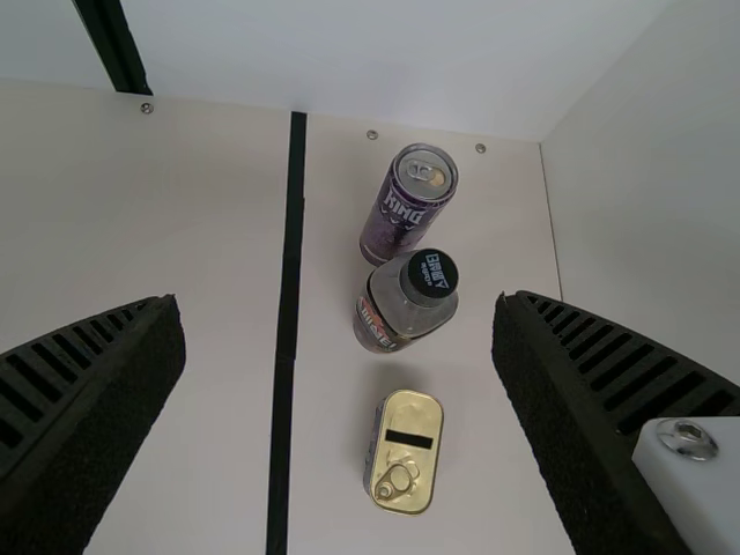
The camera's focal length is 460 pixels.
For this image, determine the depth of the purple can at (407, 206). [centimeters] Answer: 37.0 cm
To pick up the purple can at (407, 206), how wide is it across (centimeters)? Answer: 5.4 cm
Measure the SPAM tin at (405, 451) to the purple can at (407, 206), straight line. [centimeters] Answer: 21.1 cm
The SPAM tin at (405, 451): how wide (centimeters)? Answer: 6.0 cm
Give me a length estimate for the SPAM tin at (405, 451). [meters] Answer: 0.100 m
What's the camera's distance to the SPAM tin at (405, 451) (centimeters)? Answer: 39.5 cm
